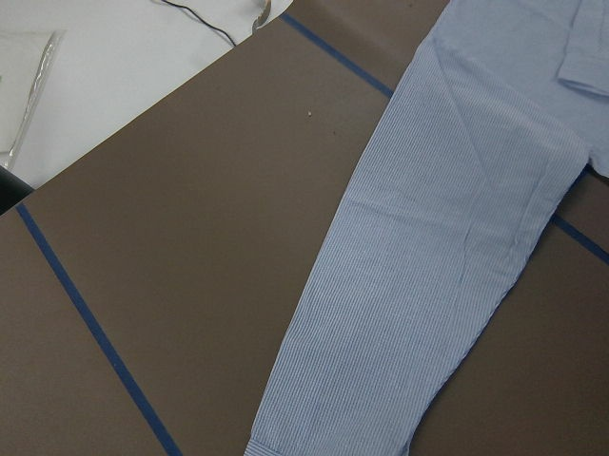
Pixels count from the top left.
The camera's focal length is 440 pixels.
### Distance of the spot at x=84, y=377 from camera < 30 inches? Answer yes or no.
yes

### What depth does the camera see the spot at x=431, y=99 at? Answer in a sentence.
It's 18.0 inches away.

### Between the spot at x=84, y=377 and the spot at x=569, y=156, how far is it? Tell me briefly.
Best guess: 18.8 inches.

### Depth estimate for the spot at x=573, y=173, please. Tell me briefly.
Around 15.7 inches.

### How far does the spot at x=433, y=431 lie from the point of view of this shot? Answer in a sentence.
I'd estimate 12.8 inches.

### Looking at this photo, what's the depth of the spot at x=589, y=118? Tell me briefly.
About 16.6 inches from the camera.

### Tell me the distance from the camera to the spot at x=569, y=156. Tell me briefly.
Depth: 16.0 inches.

